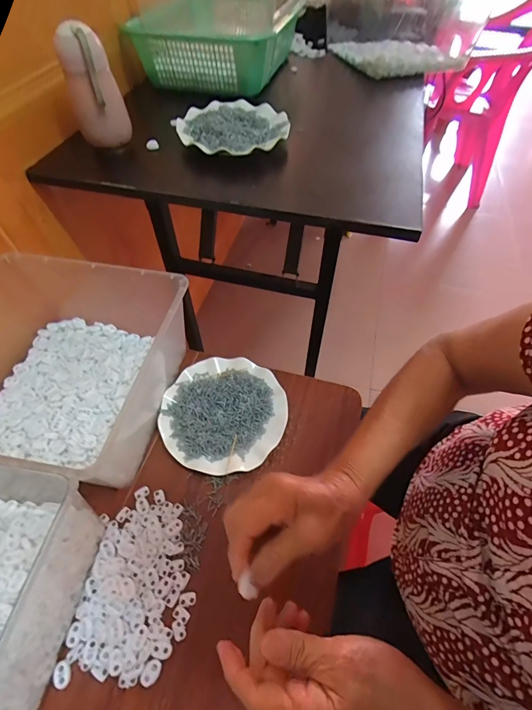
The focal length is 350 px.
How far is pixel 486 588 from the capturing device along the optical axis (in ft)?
0.89

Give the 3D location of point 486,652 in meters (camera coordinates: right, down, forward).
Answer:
(0.173, 0.234, 0.267)

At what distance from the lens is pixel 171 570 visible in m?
0.41

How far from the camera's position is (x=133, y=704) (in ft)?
1.14

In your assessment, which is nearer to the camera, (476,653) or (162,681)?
(476,653)

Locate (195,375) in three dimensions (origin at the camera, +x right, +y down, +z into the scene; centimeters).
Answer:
(-11.3, 3.4, 55.7)

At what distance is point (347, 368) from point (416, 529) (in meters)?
1.78

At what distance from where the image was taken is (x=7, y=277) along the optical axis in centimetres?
55.2

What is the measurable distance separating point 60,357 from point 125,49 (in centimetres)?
64.1

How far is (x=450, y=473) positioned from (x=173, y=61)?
855 millimetres

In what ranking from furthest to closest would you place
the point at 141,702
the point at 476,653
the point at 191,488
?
the point at 191,488 > the point at 141,702 > the point at 476,653

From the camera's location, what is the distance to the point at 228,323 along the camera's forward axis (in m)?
1.10

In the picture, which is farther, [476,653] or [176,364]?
[176,364]

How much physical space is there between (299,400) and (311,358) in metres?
0.35

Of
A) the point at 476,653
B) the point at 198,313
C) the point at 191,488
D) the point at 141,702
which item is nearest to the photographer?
the point at 476,653

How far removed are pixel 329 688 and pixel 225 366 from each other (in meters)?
0.41

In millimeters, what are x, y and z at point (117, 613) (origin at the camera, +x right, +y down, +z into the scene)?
(-163, 285, 382)

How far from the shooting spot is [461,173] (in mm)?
2050

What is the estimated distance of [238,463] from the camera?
18.57 inches

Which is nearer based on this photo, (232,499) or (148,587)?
(148,587)

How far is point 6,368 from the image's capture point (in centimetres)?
58.3

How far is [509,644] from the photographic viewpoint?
0.25 metres

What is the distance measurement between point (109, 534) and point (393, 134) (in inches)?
29.54
